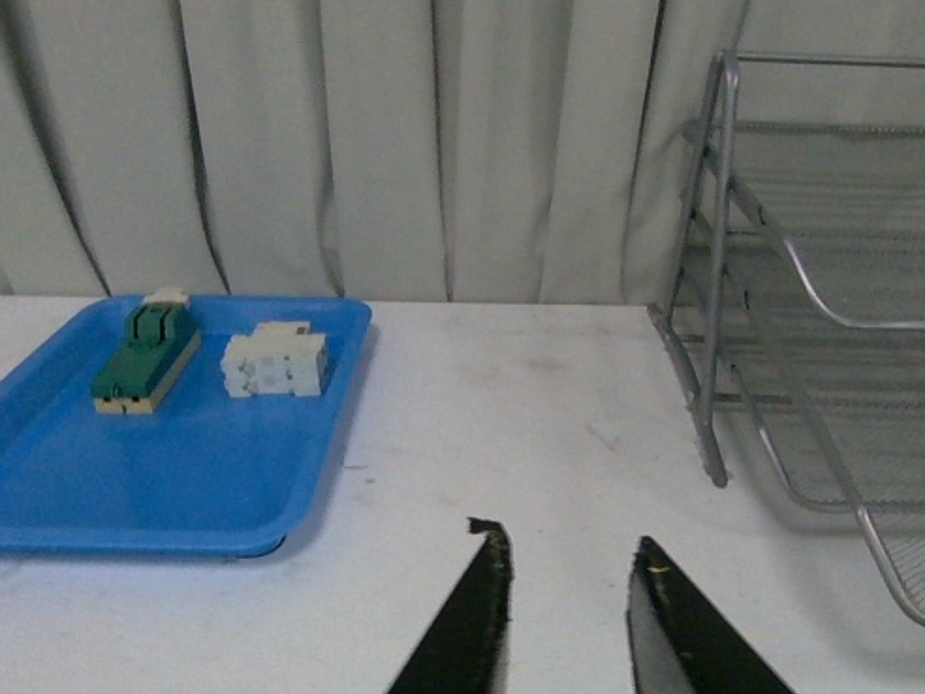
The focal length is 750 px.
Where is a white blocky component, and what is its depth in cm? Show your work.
Location: (281, 356)
Edge pixels: (222, 359), (326, 359)
Size in the image = 326 - 222 = 104 px
True size ≈ 8.2 cm
Distance from the camera = focal length × true size / size in the image = 750 × 8.2 / 104 = 59.1 cm
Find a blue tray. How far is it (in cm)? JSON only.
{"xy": [211, 476], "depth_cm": 53.0}
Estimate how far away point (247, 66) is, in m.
0.636
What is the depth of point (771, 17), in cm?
61.1
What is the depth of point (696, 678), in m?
0.076
